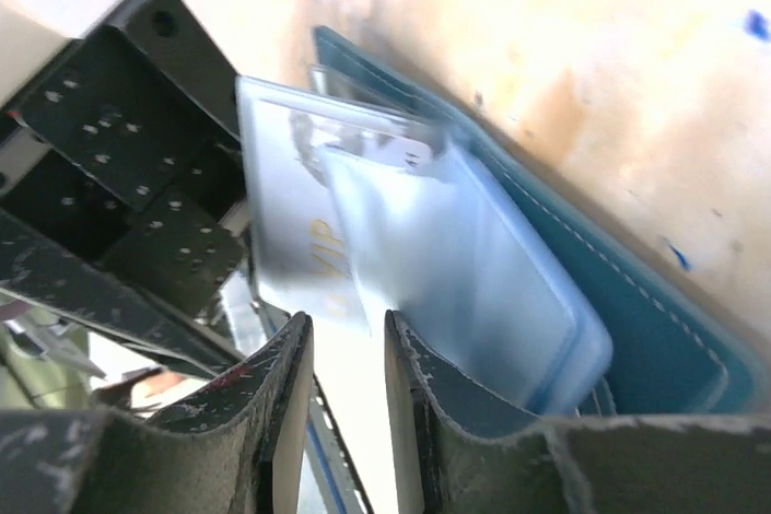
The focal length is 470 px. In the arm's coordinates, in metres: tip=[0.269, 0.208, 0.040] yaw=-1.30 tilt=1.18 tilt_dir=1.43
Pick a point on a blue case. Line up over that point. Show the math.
Blue case: at (687, 371)
Where the gripper would land: (374, 313)
Offset right in the image ≈ 0.081 m
Offset up in the image ≈ 0.035 m (as if seen from straight overhead; perspective puts the point's pixel below the landing spot)
Image right, in the arm's axes = (cos(yaw), sin(yaw)) = (cos(-1.30), sin(-1.30)) = (0.267, -0.964)
Image up, in the arm's axes = (-sin(yaw), cos(yaw)) = (0.964, 0.267)
Move = offset right · image right + offset up · image up = 0.081 · (0.267, -0.964) + 0.035 · (0.964, 0.267) = (0.055, -0.069) m
New position = tip + move = (0.269, 0.208) + (0.055, -0.069) = (0.324, 0.139) m
Length of the move = √(0.055² + (-0.069)²) = 0.088 m
Already lined up (within 0.02 m)? 0.088 ≥ 0.02, so no
